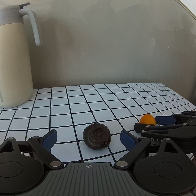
(1) From where the camera sits, does point column 22, row 53 lie nearer than the dark wrinkled fruit at pixel column 96, row 135?
(A) No
(B) Yes
Solution: A
(2) From where the camera sits, does point column 86, row 66 lie nearer than point column 65, row 146?
(A) No
(B) Yes
Solution: A
(3) From where the camera sits, does point column 93, row 158 lie nearer than point column 129, row 75?
(A) Yes
(B) No
Solution: A
(4) From where the camera sits, does point column 167, row 103 lie nearer than point column 55, row 107?
(A) Yes
(B) No
Solution: B
(5) Judging from the image, how far is point column 129, row 75 from the dark wrinkled fruit at pixel column 96, row 135?
(A) 287.4 centimeters
(B) 37.7 centimeters
(C) 74.1 centimeters
(D) 146.0 centimeters
Solution: B
(6) how far apart point column 22, row 53 and point column 55, row 107
(A) 16.4 centimeters
(B) 9.5 centimeters
Solution: A
(7) Can you measure point column 86, row 66 to point column 167, row 103?
(A) 50.7 centimeters
(B) 31.5 centimeters
Solution: B
